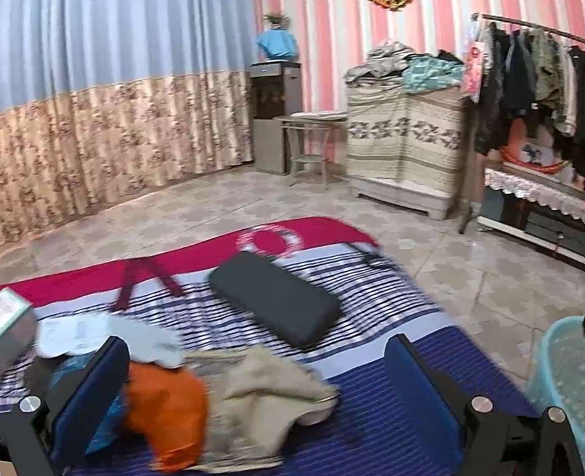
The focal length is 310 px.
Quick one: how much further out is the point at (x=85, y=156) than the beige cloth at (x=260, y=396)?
Approximately 163.1 centimeters.
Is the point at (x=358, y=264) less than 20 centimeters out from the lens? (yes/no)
no
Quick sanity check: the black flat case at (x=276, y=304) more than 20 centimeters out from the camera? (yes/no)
yes
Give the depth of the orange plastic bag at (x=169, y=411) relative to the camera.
The camera is 19.3 centimeters from the orange plastic bag at (x=169, y=411).
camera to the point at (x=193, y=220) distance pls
It's roughly 187.0 centimeters from the lens.
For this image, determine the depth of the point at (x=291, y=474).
It's 18.2 centimeters away.
